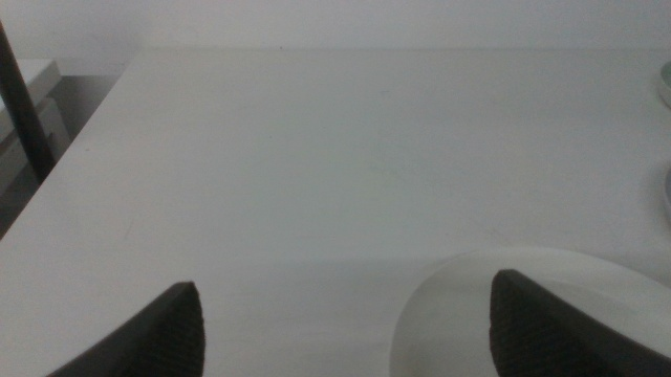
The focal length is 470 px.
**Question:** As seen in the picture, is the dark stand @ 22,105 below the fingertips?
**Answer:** No.

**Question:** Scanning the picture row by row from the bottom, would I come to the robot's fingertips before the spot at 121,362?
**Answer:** No.

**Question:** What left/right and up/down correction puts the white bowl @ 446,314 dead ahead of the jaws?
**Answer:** Right: 6.1cm, down: 9.7cm.

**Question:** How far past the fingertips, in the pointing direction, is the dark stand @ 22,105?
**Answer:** Around 27.5cm.

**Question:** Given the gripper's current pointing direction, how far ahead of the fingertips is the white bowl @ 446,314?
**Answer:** Around 13.4cm.

